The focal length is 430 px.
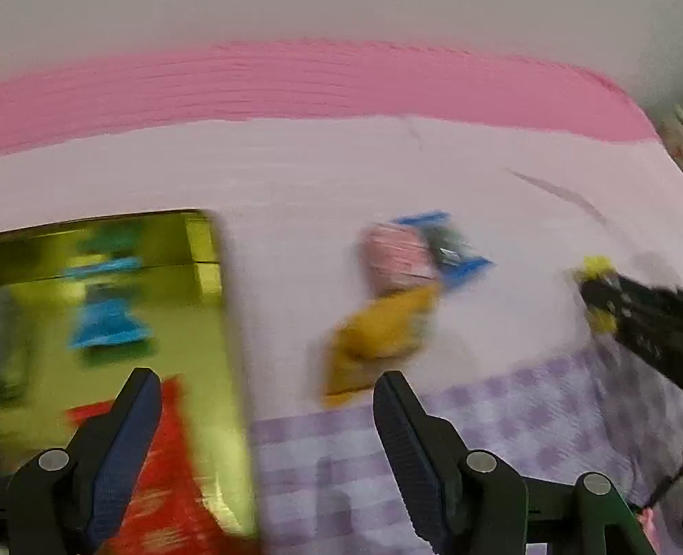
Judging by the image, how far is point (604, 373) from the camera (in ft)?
0.82

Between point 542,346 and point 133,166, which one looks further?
point 133,166

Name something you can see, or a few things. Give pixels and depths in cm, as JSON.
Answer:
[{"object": "gold tin", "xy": [209, 240], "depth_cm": 22.3}, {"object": "yellow packet", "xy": [595, 271], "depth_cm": 28.3}, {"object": "orange packet", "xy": [381, 344], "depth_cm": 19.8}]

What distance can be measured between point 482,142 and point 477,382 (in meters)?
0.24

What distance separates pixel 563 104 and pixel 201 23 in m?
0.45

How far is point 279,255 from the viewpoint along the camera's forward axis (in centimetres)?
26.1

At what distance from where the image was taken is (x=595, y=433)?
22.5 centimetres

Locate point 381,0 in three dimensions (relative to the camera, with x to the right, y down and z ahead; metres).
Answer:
(0.059, -0.312, 0.409)

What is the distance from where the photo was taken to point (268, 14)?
0.39m

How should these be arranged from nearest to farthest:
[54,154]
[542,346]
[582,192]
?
[542,346], [54,154], [582,192]

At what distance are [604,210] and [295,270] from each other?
0.31 metres

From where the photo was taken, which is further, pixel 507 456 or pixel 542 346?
pixel 542 346

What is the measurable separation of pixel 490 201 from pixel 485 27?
11.93 inches

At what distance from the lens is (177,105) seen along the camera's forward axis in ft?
1.10

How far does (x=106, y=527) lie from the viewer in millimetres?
61

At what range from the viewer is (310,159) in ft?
1.04

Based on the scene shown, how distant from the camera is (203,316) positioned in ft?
0.75

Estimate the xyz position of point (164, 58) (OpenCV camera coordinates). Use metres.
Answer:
(-0.179, -0.234, 0.378)
